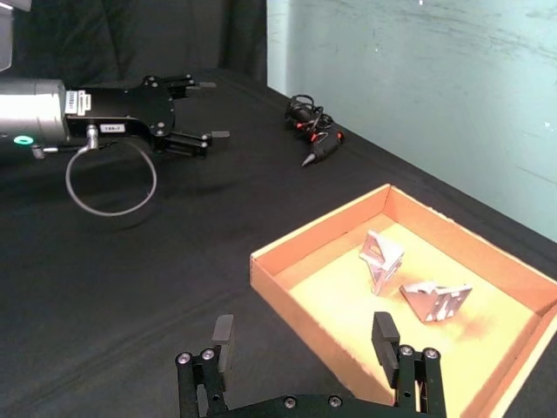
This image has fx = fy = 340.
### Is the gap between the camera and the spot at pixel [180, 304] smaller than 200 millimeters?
no

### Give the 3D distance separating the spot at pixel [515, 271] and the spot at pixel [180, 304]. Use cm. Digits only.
31.3

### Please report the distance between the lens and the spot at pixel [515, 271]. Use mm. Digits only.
323

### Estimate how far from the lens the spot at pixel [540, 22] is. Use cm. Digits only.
56.0

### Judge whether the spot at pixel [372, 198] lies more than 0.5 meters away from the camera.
no

